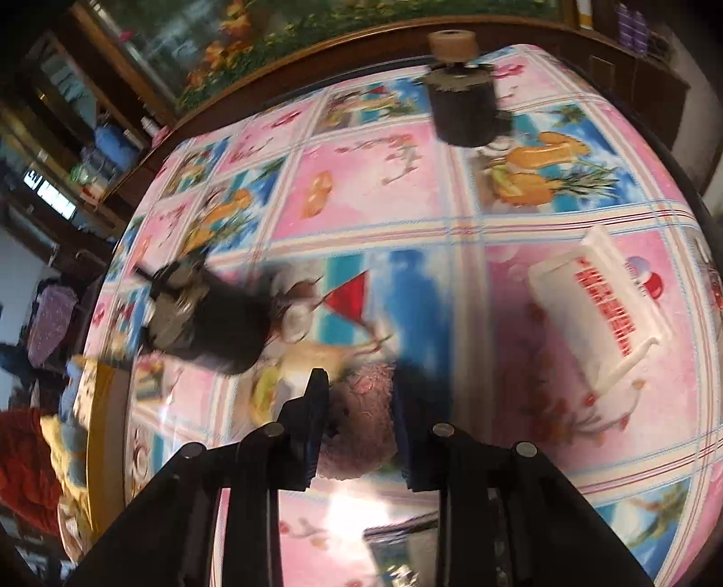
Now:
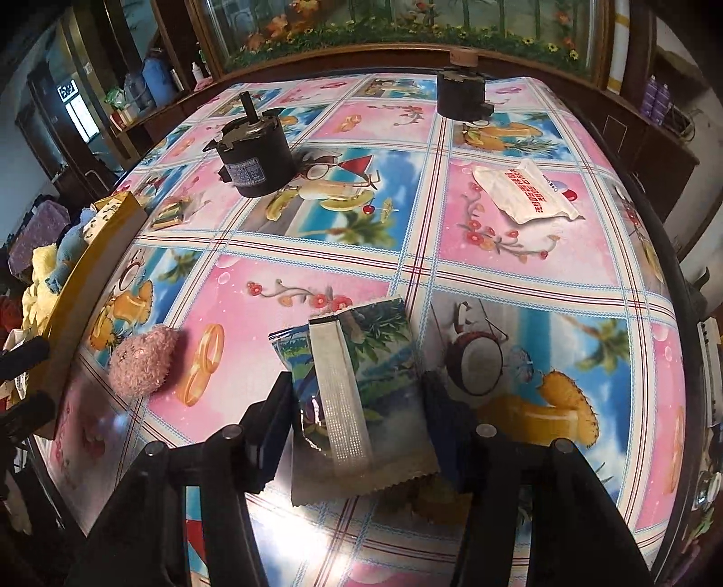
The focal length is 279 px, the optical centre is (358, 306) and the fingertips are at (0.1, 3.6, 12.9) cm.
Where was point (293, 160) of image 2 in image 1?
[259, 295]
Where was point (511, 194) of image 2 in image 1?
[590, 330]
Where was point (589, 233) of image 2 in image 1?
[678, 357]
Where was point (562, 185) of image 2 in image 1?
[643, 265]
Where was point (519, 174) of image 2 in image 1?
[594, 272]
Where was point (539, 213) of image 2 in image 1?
[626, 357]
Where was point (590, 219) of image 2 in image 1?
[679, 329]
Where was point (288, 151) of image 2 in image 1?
[242, 305]
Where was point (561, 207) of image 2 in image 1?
[650, 327]
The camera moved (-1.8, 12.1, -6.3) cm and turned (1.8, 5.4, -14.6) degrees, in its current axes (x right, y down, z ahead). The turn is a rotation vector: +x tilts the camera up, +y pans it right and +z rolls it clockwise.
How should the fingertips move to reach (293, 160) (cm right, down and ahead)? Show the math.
In image 1: (259, 295)
Lens distortion: too large to triangulate
Depth ≈ 22.1 cm
Right of the camera ≈ -5.7 cm
Down from the camera ≈ -13.0 cm
From the fingertips = (right, down, depth) − fingertips = (-5.7, -13.0, 22.1) − (0.1, 3.6, 12.9) = (-5.8, -16.6, 9.2) cm
Is that point where the fingertips would close? no
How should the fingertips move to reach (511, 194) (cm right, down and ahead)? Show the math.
In image 1: (590, 330)
Lens distortion: too large to triangulate
Depth ≈ 16.8 cm
Right of the camera ≈ 11.1 cm
Down from the camera ≈ -8.1 cm
From the fingertips = (right, down, depth) − fingertips = (11.1, -8.1, 16.8) − (0.1, 3.6, 12.9) = (11.0, -11.7, 3.9) cm
Is that point where the fingertips would close? no
